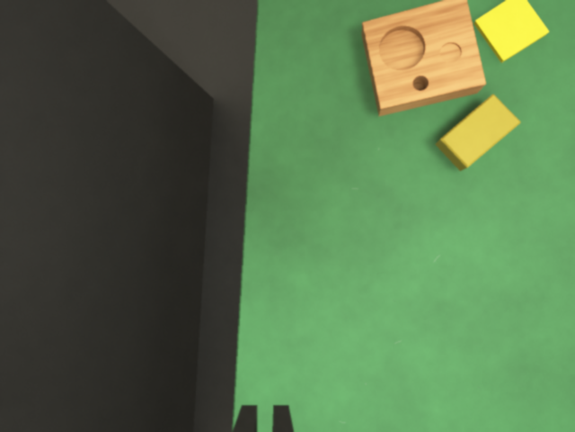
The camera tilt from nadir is 9 deg.
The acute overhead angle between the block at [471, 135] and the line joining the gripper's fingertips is 42 deg.
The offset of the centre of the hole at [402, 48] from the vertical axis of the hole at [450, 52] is 4 cm.
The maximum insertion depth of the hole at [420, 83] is 2 cm.
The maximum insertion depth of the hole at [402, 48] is 1 cm.
